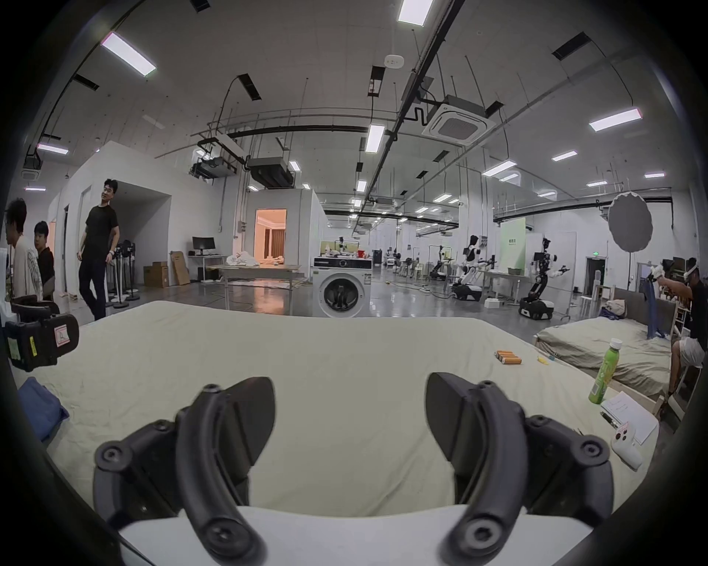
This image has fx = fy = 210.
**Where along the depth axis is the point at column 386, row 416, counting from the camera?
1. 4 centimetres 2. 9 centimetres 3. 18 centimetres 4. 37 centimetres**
4

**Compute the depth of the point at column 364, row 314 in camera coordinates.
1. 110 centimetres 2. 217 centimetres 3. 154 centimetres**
2

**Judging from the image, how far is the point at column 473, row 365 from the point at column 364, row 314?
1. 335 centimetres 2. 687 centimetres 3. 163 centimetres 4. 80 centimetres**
3

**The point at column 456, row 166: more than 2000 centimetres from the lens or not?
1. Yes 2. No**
2

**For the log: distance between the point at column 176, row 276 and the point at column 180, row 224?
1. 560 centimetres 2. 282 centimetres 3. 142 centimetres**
3

